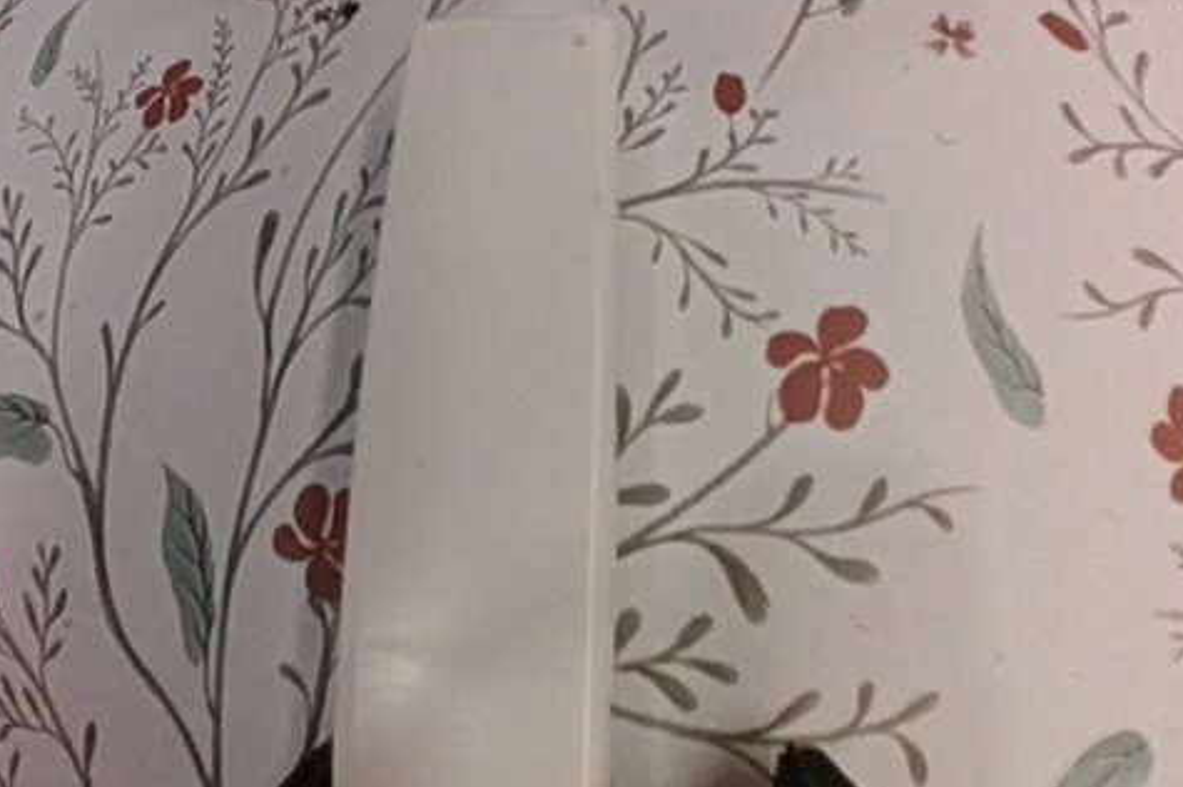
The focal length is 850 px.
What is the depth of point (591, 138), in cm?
10.1
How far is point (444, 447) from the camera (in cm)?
8.9
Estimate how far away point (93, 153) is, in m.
0.14
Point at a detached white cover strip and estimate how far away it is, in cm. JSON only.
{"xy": [474, 703], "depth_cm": 8.0}
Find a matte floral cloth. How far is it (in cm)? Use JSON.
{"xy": [994, 417], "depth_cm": 11.1}
